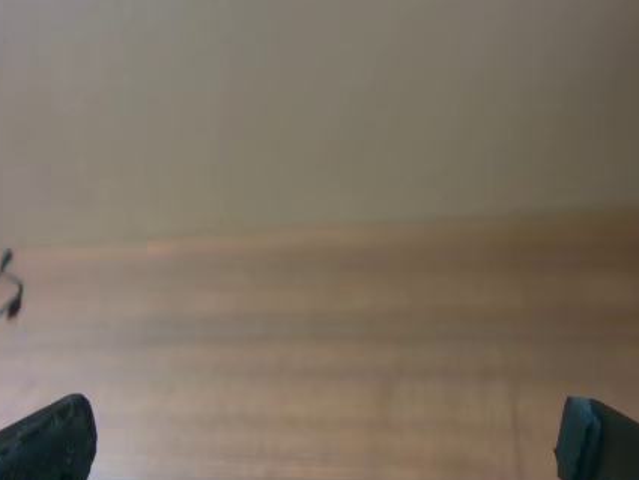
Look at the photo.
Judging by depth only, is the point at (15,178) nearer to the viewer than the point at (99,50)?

nope

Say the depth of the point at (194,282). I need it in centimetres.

about 63.0cm

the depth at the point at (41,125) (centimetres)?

about 68.1cm

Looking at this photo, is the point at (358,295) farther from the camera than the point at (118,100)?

nope

